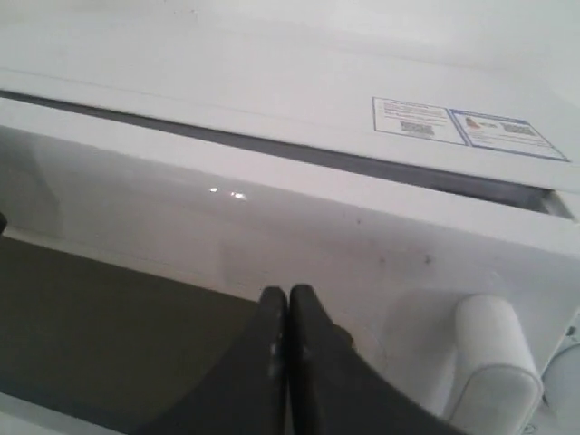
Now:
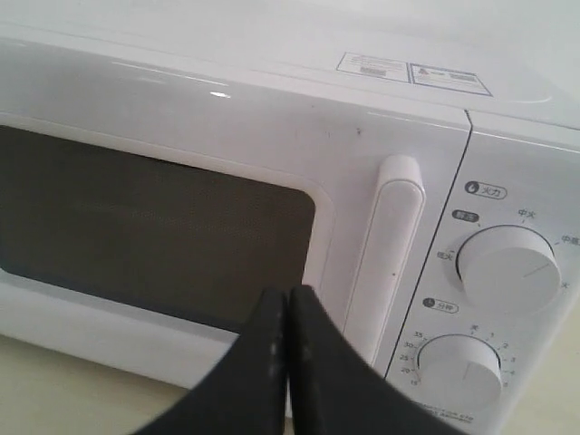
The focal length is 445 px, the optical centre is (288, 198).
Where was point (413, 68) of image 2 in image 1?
[458, 118]
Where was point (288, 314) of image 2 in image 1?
on the gripper
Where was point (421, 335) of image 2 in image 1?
out of view
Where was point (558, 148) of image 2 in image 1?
out of view
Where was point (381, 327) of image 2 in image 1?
out of view
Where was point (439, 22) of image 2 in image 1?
[456, 46]
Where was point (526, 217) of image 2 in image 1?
out of view
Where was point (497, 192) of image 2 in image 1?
out of view
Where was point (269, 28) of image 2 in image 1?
[275, 63]
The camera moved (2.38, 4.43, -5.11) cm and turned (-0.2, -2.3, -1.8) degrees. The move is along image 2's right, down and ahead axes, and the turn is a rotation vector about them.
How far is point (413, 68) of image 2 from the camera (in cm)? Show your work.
Same point in image 1: (458, 118)
Lens distortion: small
Corrected for the turn = (458, 118) rotated by (0.2, 2.3, 1.8) degrees = (481, 121)
Disparity in x = 481 - 413 = 68 px
Pixels from centre = 481 - 288 = 193 px
Depth = (focal length × move right - pixels from centre × move ahead) / disparity = (445 × 2.38 - 193 × (-5.11)) / 68 = (1059.1 - (-986.23)) / 68 = 2045.33 / 68 = 30.1 cm
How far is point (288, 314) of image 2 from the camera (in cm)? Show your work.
Same point in image 1: it moves with the camera, so can't triangulate
Depth by eye ≈ 10.1 cm
